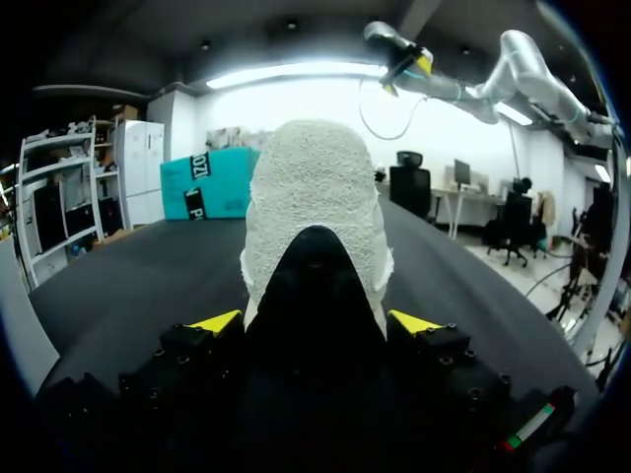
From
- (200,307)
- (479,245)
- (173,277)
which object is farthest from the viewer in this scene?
(479,245)

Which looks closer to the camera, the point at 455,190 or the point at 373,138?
the point at 455,190

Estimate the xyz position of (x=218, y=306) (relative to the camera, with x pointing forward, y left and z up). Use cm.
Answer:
(14.6, 7.7, -5.1)

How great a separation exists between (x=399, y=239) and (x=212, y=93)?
13.728 ft

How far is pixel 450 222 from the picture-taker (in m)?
2.660

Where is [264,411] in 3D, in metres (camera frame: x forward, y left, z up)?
(0.070, 0.024, -0.078)

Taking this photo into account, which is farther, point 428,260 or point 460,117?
point 460,117

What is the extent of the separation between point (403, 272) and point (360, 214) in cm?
13.7

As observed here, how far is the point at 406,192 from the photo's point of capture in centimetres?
190.1

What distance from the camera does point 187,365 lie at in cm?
5.3

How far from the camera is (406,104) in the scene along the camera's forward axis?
2559mm

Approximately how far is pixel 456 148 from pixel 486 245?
1.669 m

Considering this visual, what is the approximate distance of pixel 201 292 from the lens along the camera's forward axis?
165mm

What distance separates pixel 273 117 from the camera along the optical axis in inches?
111.86

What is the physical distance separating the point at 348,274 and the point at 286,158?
0.202 feet

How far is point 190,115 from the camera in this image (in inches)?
107.49

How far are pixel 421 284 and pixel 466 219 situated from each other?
3745 mm

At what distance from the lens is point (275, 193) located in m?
0.096

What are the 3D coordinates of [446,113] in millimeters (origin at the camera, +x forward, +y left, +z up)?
(2494, -2180, 2151)

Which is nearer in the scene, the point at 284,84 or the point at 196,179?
the point at 196,179

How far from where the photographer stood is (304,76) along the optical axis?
2586mm

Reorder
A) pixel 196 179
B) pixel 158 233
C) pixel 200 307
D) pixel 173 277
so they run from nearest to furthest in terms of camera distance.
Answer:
pixel 200 307 → pixel 173 277 → pixel 158 233 → pixel 196 179

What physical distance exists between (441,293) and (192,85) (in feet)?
14.020
